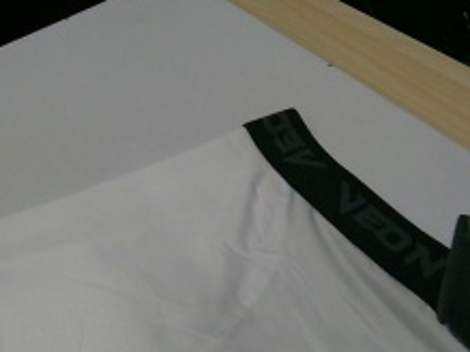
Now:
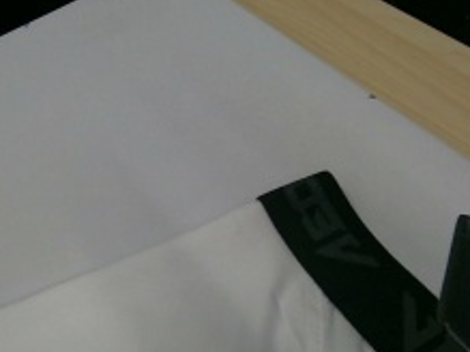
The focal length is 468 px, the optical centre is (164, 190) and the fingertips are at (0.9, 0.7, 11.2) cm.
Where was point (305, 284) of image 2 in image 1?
[276, 177]
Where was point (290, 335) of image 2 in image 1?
[264, 207]
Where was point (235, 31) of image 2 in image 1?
[230, 21]
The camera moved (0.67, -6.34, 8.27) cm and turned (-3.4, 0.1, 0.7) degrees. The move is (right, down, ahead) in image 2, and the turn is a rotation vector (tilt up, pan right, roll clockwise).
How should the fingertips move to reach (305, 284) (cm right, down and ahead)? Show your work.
Match in image 1: (276, 177)
Lens distortion: small
With the camera's turn undone = (276, 177) rotated by (3.4, -0.1, -0.7) degrees = (275, 148)
Parallax in y = 148 − 284 = -136 px
Pixels from centre = 148 − 190 = -42 px
Depth = (focal length × move down − pixels from centre × move ahead) / parallax = (468 × (-6.34) − (-42) × 8.27) / (-136) = (-2967.12 − (-347.34)) / (-136) = -2619.78 / (-136) = 19.3 cm
Right of the camera = (x − centre x) × depth / focal length = (305 − 164) × 19.3 / 468 = 5.8 cm
Down from the camera = (y − centre y) × depth / focal length = (284 − 190) × 19.3 / 468 = 3.9 cm
From the fingertips = (right, down, depth) − fingertips = (5.8, 3.9, 19.3) − (0.9, 0.7, 11.2) = (4.9, 3.2, 8.1) cm
Between the fingers? no
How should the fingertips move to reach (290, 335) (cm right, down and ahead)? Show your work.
Match in image 1: (264, 207)
Lens distortion: small
With the camera's turn undone = (264, 207) rotated by (3.4, -0.1, -0.7) degrees = (263, 178)
Parallax in y = 178 − 335 = -157 px
Pixels from centre = 178 − 190 = -12 px
Depth = (focal length × move down − pixels from centre × move ahead) / parallax = (468 × (-6.34) − (-12) × 8.27) / (-157) = (-2967.12 − (-99.24)) / (-157) = -2867.88 / (-157) = 18.3 cm
Right of the camera = (x − centre x) × depth / focal length = (290 − 164) × 18.3 / 468 = 4.9 cm
Down from the camera = (y − centre y) × depth / focal length = (335 − 190) × 18.3 / 468 = 5.7 cm
From the fingertips = (right, down, depth) − fingertips = (4.9, 5.7, 18.3) − (0.9, 0.7, 11.2) = (4.0, 5.0, 7.1) cm
Between the fingers? no
